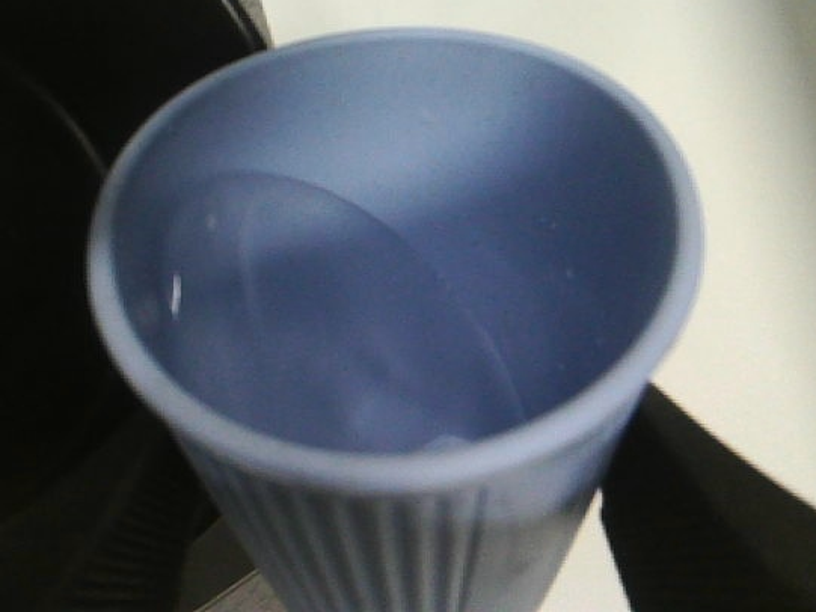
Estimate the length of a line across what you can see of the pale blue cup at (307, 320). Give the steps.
True size ≈ 8.4 cm
Opposite edges: (98, 320), (684, 320)
Size in pixels = 684 - 98 = 586 px
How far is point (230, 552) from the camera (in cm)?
7.1
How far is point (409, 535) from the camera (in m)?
0.090
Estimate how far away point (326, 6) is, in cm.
43.5
